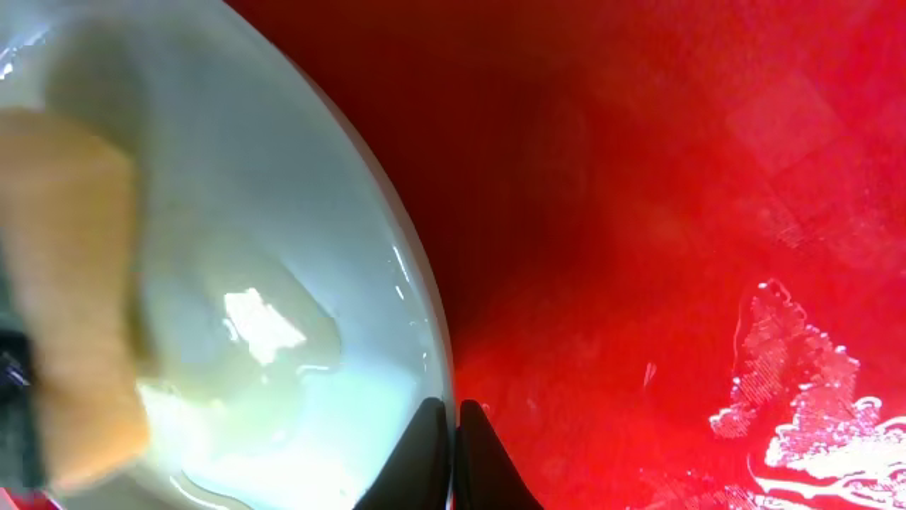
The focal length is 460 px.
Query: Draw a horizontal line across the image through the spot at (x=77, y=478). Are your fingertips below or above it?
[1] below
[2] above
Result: 2
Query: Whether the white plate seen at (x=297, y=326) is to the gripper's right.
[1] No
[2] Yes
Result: 1
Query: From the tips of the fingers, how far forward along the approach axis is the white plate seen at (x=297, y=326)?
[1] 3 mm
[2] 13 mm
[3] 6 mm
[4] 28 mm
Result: 4
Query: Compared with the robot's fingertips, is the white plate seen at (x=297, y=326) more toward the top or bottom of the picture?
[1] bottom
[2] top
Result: 2
